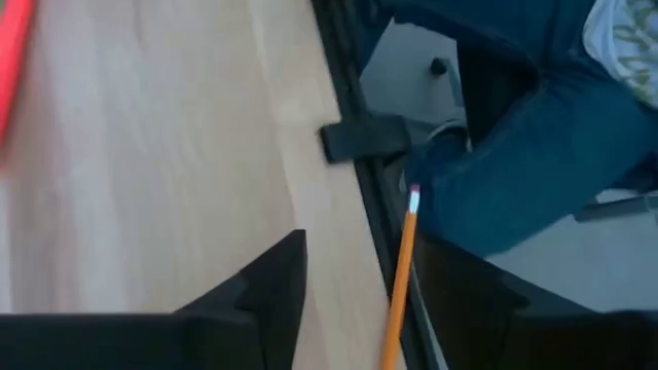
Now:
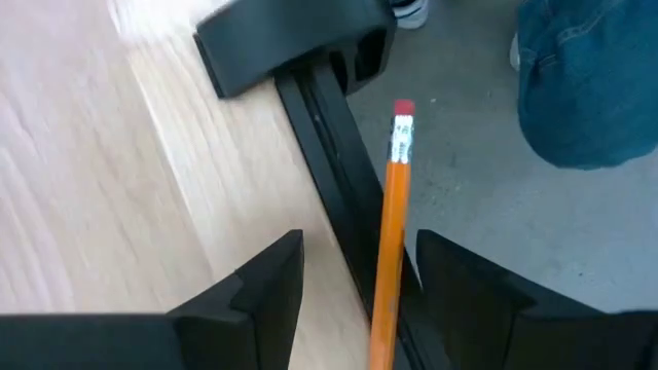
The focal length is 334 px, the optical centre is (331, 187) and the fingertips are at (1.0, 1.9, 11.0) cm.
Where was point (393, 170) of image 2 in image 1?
[409, 217]
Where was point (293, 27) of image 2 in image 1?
[370, 141]
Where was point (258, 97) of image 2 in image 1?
[344, 166]
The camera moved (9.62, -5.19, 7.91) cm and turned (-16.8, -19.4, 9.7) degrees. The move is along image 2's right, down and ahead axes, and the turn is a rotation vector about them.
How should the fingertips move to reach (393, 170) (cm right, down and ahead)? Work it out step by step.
Match in image 1: (409, 217)
Lens distortion: small
Without the rotation = (409, 217) rotated by (16.8, 19.4, -9.7) degrees = (544, 87)
Disparity in x = 544 - 393 = 151 px
Pixels from centre = 544 - 331 = 213 px
Depth = (focal length × move right - pixels from centre × move ahead) / disparity = (334 × 9.62 - 213 × 7.91) / 151 = (3213.08 - 1684.83) / 151 = 1528.25 / 151 = 10.1 cm
Right of the camera = (x - centre x) × depth / focal length = (393 - 331) × 10.1 / 334 = 1.9 cm
Down from the camera = (y - centre y) × depth / focal length = (170 - 187) × 10.1 / 334 = -0.5 cm
From the fingertips = (right, down, depth) - fingertips = (1.9, -0.5, 10.1) - (1.0, 1.9, 11.0) = (0.9, -2.4, -0.9) cm
Between the fingers? no
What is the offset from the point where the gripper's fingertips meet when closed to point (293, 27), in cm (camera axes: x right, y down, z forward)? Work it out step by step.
Match in image 1: (370, 141)
Lens distortion: small
Without the rotation = (370, 141) rotated by (16.8, 19.4, -9.7) degrees = (485, 4)
Disparity in x = 485 - 293 = 192 px
Pixels from centre = 485 - 331 = 154 px
Depth = (focal length × move right - pixels from centre × move ahead) / disparity = (334 × 9.62 - 154 × 7.91) / 192 = (3213.08 - 1218.14) / 192 = 1994.94 / 192 = 10.4 cm
Right of the camera = (x - centre x) × depth / focal length = (293 - 331) × 10.4 / 334 = -1.2 cm
Down from the camera = (y - centre y) × depth / focal length = (27 - 187) × 10.4 / 334 = -5.0 cm
From the fingertips = (right, down, depth) - fingertips = (-1.2, -5.0, 10.4) - (1.0, 1.9, 11.0) = (-2.2, -6.9, -0.6) cm
Between the fingers? no
